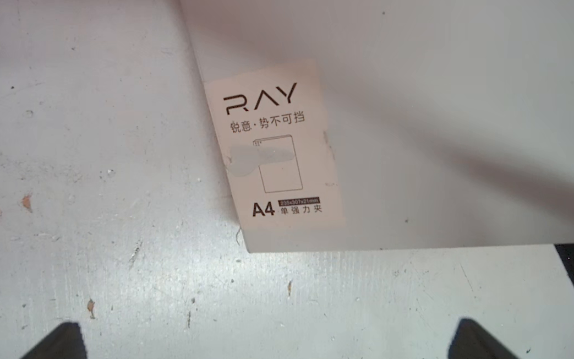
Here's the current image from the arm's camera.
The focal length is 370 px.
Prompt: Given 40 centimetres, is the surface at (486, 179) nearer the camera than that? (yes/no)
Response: yes

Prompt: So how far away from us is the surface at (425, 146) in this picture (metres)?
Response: That's 0.173 metres.

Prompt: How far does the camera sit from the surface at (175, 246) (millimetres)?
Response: It's about 213 millimetres away.

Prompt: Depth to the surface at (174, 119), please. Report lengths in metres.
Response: Maybe 0.194 metres.

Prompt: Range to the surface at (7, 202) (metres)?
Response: Roughly 0.168 metres from the viewpoint.

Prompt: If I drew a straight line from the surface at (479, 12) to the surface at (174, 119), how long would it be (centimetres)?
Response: About 14.8 centimetres.

